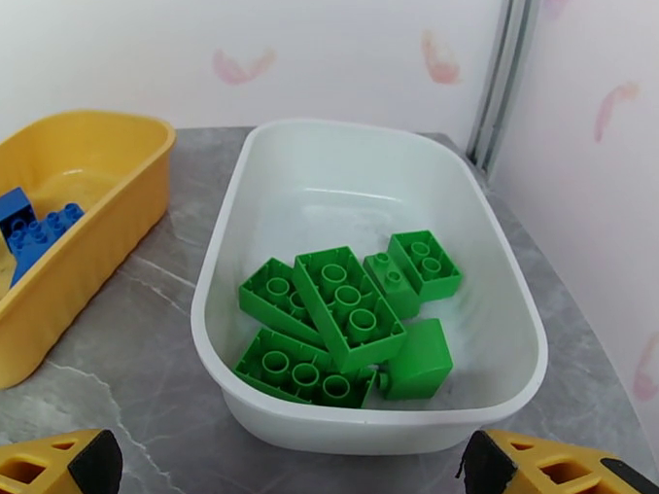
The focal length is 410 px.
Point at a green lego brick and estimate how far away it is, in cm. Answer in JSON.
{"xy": [361, 331], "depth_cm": 18.1}
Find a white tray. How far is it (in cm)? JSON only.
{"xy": [315, 185], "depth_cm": 33.7}
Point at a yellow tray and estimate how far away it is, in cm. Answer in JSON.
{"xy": [96, 159], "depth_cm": 33.0}
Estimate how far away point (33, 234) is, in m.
0.249
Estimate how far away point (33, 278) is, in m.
0.167
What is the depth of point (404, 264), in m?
0.257
